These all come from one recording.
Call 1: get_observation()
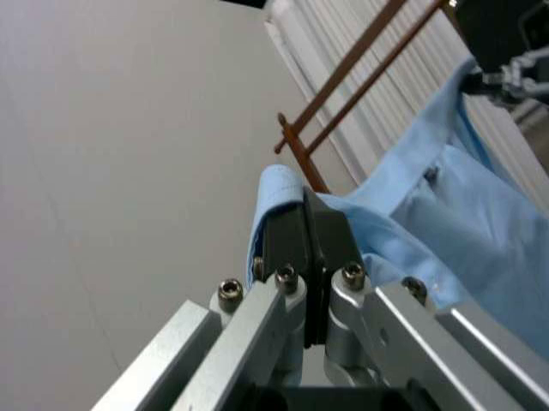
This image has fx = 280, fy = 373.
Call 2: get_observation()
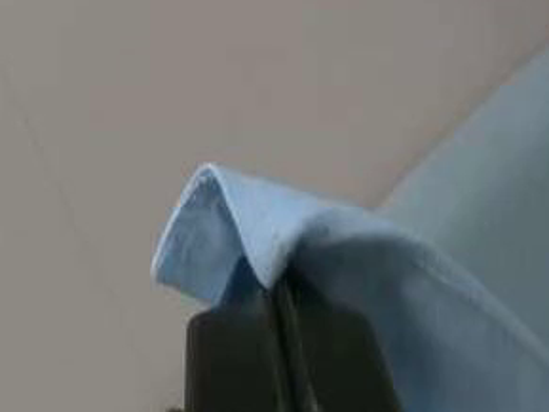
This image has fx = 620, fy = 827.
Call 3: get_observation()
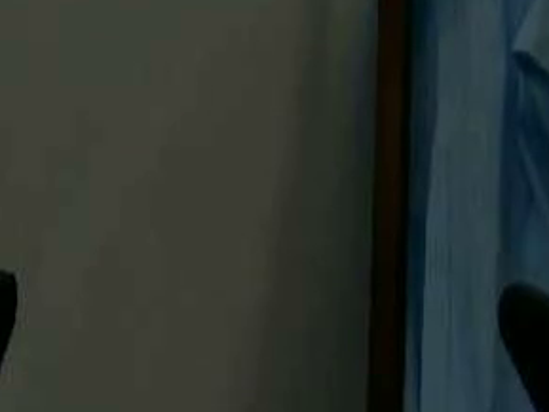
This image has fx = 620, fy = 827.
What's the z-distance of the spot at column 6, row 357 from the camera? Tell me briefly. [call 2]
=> Approximately 0.491 metres.
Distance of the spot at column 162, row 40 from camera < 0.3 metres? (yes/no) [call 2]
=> no
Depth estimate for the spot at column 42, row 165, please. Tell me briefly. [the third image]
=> Around 0.584 metres.
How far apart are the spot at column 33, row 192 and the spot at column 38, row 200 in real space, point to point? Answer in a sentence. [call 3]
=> It's about 0.008 metres.
